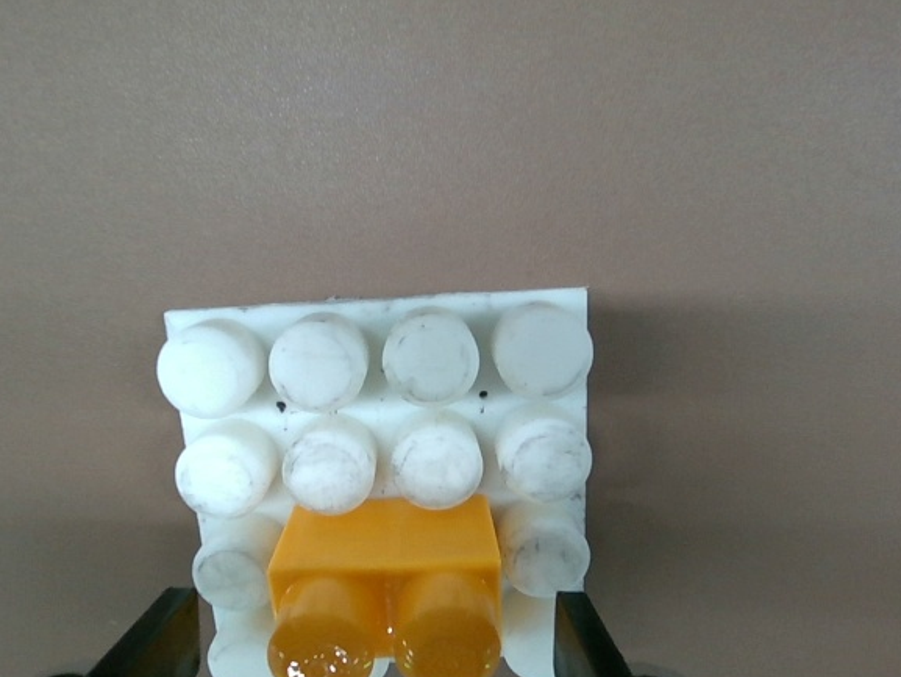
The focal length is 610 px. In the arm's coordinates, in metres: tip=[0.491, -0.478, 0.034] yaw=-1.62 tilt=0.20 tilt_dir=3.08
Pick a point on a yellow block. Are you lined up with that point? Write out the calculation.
Yellow block: at (384, 594)
Spot straight below the gripper: (379, 604)
Offset right in the picture ~ 0.002 m
Offset up in the picture ~ 0.004 m
Picture right, in the arm's axes = (cos(yaw), sin(yaw)) = (cos(-1.62), sin(-1.62)) = (-0.049, -0.999)
Picture up, in the arm's axes = (-sin(yaw), cos(yaw)) = (0.999, -0.049)
Move = offset right * picture right + offset up * picture up = 0.002 * (-0.049, -0.999) + 0.004 * (0.999, -0.049) = (0.004, -0.002) m
Target = tip + move = (0.491, -0.478) + (0.004, -0.002) = (0.495, -0.480) m
Distance to move = sqrt(0.004**2 + (-0.002)**2) = 0.004 m
Lined up (within 0.02 m)? 0.004 < 0.02, so yes
